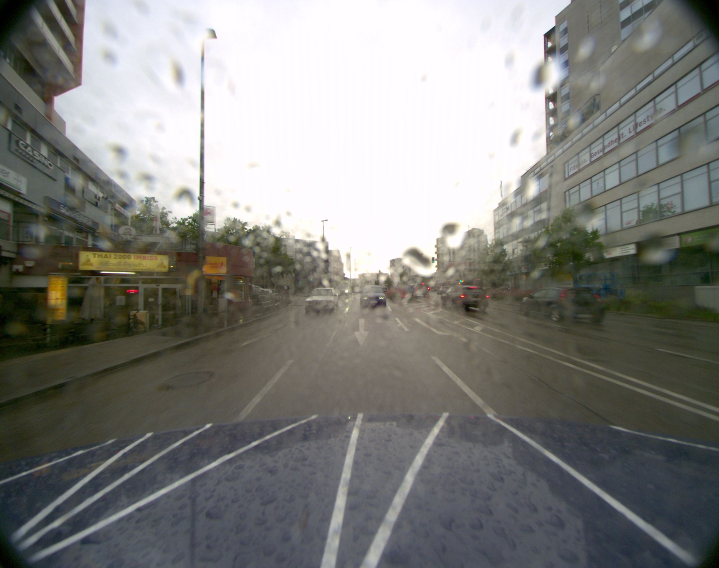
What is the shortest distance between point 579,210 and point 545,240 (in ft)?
27.4

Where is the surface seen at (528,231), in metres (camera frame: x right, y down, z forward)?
(25.37, -8.41, 38.27)

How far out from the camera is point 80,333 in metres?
9.21

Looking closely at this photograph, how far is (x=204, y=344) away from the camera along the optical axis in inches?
297

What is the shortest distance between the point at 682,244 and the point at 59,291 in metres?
37.3

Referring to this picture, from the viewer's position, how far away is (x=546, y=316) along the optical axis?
35.1ft

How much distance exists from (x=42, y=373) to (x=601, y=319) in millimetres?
14861

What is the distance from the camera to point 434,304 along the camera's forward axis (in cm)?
1928

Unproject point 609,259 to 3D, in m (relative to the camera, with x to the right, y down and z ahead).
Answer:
(22.93, -2.52, 23.31)

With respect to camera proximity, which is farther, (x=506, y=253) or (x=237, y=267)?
(x=506, y=253)

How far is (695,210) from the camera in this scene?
58.5ft

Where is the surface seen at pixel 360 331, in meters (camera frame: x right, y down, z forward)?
(-0.02, 1.57, 8.91)

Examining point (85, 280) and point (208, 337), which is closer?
point (208, 337)

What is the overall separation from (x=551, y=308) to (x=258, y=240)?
187ft

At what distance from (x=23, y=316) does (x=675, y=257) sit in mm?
43488

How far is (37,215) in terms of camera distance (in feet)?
44.7

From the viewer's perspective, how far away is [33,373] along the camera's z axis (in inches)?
186

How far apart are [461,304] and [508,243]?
1509 inches

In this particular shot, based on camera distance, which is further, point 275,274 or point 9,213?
point 275,274

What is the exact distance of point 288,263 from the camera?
172ft

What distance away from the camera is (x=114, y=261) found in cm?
1111

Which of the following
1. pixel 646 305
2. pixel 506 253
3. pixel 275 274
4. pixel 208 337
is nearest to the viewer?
pixel 208 337

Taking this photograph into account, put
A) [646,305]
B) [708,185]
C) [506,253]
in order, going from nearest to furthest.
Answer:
1. [646,305]
2. [708,185]
3. [506,253]
